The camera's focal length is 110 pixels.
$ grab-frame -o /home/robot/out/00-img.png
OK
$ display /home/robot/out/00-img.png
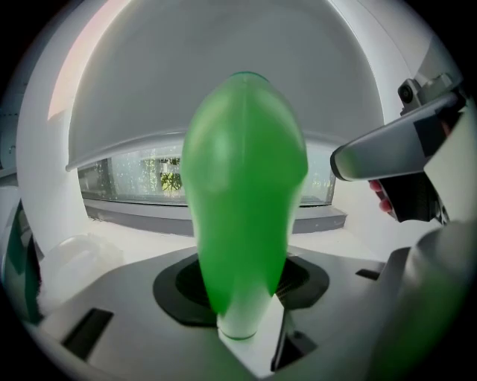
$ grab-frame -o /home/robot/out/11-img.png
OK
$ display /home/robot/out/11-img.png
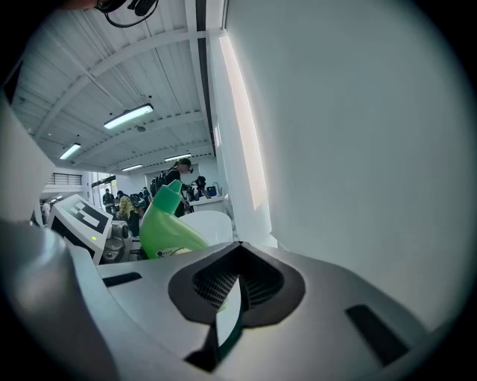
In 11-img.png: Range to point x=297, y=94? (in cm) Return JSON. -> {"value_cm": 22}
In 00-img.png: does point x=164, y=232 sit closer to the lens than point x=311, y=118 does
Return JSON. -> {"value": false}
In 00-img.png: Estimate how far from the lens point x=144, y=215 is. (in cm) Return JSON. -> {"value_cm": 25}
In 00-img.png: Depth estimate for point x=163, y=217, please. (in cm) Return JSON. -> {"value_cm": 25}
